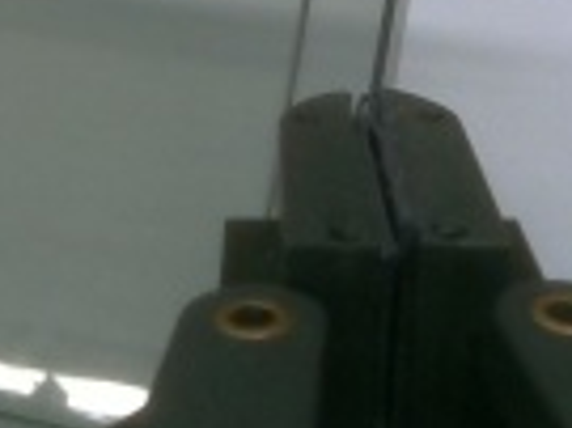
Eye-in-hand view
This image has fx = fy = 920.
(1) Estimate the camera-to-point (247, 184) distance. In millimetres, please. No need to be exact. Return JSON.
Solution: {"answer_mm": 167}
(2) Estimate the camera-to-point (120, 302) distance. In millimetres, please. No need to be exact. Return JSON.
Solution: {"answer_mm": 158}
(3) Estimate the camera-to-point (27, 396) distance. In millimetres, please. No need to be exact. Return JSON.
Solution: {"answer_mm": 148}
